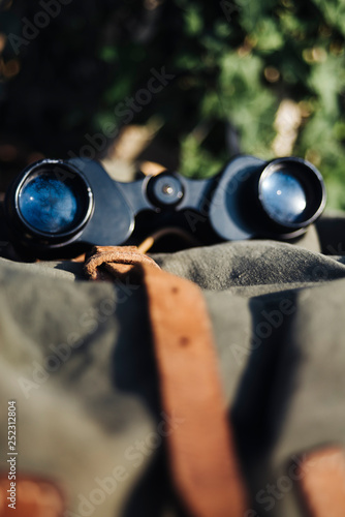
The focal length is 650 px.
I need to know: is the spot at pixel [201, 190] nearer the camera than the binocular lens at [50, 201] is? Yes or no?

No

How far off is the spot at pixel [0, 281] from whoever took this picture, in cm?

The spot at pixel [0, 281] sits about 32.9 cm away.

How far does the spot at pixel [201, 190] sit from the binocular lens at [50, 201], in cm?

roughly 13.3 cm

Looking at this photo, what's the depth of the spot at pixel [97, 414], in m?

Close to 0.308 m.

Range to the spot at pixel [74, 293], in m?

Estimated at 0.332 m.

